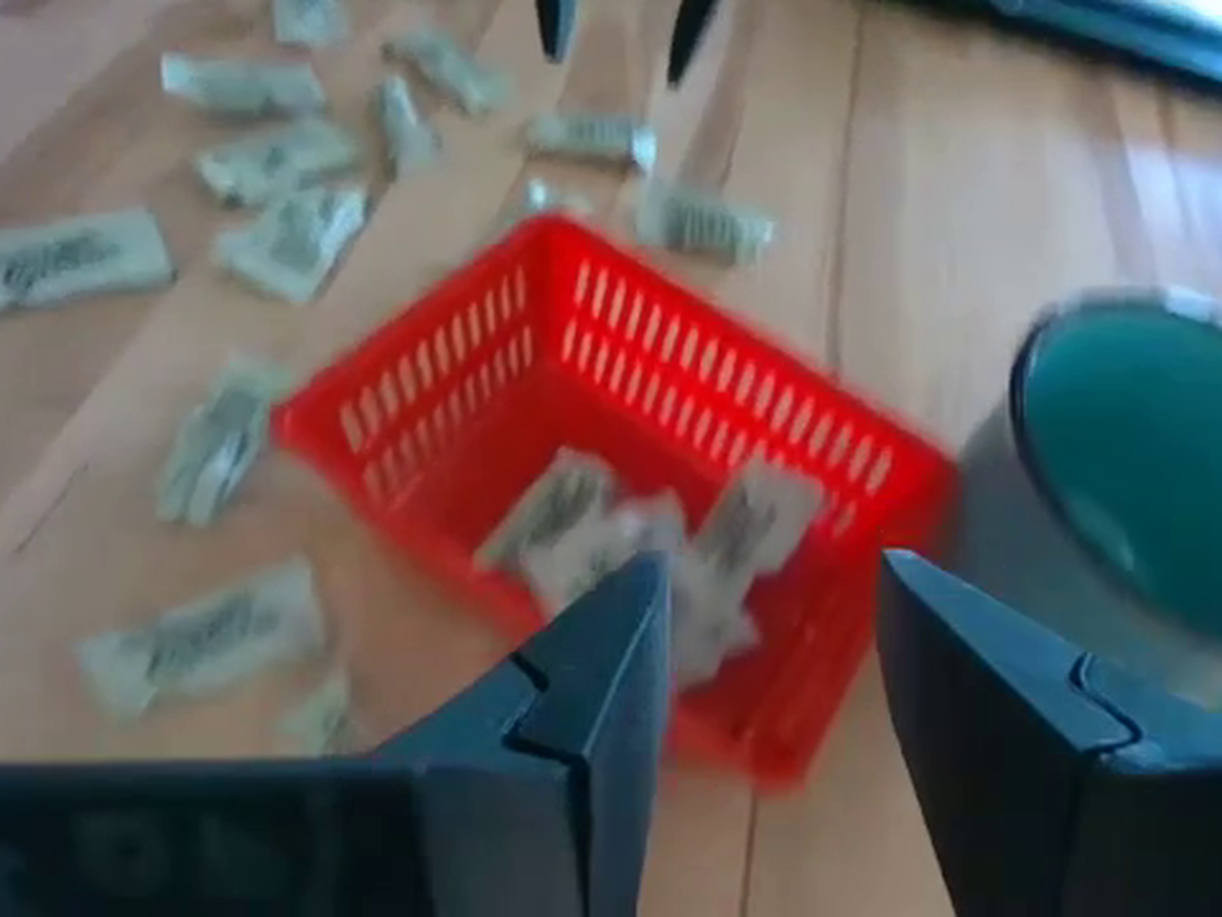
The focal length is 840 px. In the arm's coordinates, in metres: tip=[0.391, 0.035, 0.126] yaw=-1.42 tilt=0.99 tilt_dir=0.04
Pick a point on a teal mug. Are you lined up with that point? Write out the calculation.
Teal mug: pixel (1190, 523)
Going straight down, the gripper lands at: (697, 772)
Gap right in the image ≈ 0.156 m
Gap up in the image ≈ 0.084 m
Image right, in the arm's axes = (cos(yaw), sin(yaw)) = (cos(-1.42), sin(-1.42)) = (0.150, -0.989)
Image up, in the arm's axes = (-sin(yaw), cos(yaw)) = (0.989, 0.150)
Move = gap right * image right + gap up * image up = 0.156 * (0.150, -0.989) + 0.084 * (0.989, 0.150) = (0.106, -0.142) m
New position = tip + move = (0.391, 0.035) + (0.106, -0.142) = (0.497, -0.107) m
Distance to move = sqrt(0.106^2 + (-0.142)^2) = 0.177 m
Lined up (within 0.02 m)? 0.177 >= 0.02, so no
